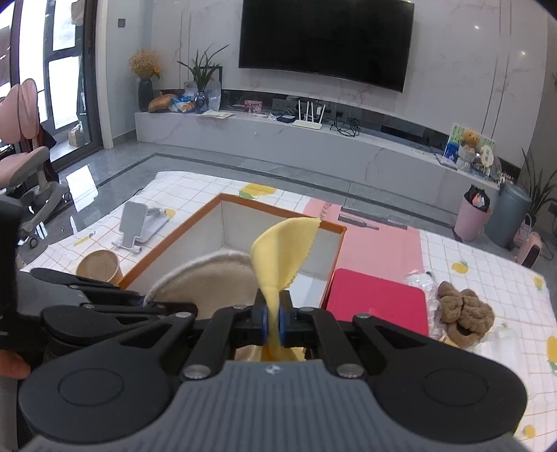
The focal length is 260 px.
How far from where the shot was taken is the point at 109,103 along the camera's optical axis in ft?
5.932

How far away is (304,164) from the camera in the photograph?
1746mm

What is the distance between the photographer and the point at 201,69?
171.9 centimetres

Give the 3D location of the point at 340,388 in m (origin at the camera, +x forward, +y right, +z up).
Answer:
(0.046, 0.014, -0.032)

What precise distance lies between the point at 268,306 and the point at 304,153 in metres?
1.707

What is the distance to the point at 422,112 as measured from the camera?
1.450m

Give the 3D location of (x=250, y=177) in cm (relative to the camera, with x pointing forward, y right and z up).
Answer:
(163.4, -15.3, 36.9)

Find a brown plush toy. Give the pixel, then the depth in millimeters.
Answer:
(465, 313), 334 millimeters

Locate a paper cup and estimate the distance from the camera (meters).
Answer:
(99,266), 0.324 meters

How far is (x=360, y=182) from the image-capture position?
65.71 inches

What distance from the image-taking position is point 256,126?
1.705 m

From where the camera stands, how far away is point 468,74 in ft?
3.725

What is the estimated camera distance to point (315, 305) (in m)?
0.385

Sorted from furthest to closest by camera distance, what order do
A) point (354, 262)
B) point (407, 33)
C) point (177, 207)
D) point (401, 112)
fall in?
point (401, 112)
point (407, 33)
point (177, 207)
point (354, 262)

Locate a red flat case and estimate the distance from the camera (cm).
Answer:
(378, 301), 25.9 cm

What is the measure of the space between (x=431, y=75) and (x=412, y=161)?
0.651 meters

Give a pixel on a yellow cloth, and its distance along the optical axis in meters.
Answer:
(282, 253), 0.125 meters

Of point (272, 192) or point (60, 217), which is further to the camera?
point (60, 217)

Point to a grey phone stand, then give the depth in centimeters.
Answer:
[134,226], 44.5 centimeters

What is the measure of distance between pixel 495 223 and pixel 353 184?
104.8 cm

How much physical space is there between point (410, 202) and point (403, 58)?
961 mm

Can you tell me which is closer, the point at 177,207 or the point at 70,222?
the point at 177,207

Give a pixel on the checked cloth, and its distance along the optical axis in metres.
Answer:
[487,275], 0.462 metres
